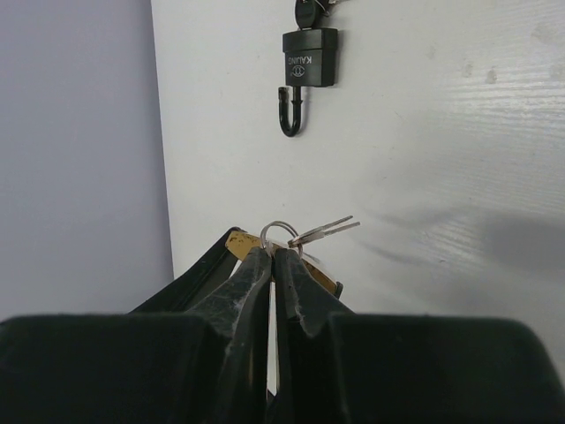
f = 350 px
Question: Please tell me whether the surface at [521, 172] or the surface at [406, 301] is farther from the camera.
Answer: the surface at [406, 301]

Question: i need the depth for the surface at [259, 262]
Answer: about 11.6 cm

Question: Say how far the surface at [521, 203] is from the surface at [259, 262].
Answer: about 19.0 cm

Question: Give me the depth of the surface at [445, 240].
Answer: about 26.1 cm

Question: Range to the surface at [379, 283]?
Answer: about 32.0 cm

